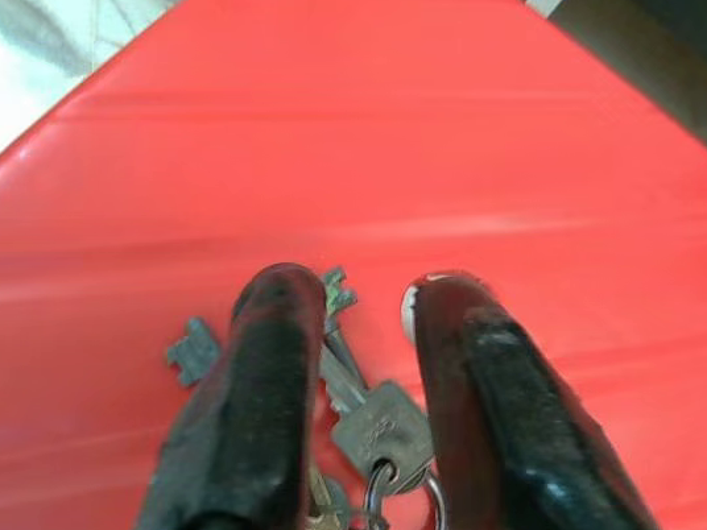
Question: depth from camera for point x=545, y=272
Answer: about 173 millimetres

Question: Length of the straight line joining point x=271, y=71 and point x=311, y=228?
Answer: about 50 millimetres

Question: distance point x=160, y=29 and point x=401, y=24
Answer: about 77 millimetres

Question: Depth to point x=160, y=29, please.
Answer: about 153 millimetres

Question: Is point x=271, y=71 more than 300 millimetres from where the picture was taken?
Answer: nope

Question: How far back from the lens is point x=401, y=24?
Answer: about 176 millimetres

